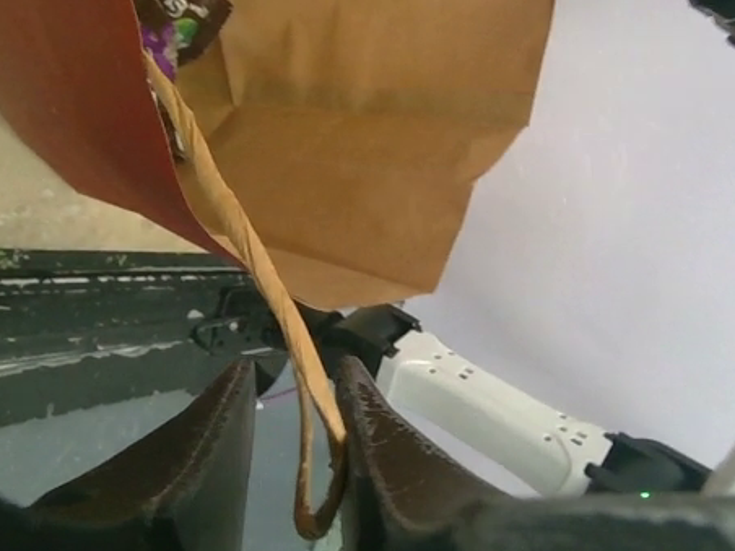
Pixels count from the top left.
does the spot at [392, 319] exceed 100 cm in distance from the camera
No
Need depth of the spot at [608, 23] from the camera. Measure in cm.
78.3 cm, roughly.
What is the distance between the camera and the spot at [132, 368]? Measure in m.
0.516 m from the camera.
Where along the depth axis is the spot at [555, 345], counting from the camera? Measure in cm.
I'd say 82.6 cm.
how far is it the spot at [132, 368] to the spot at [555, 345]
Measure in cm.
roughly 53.4 cm
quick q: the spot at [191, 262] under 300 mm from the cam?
No
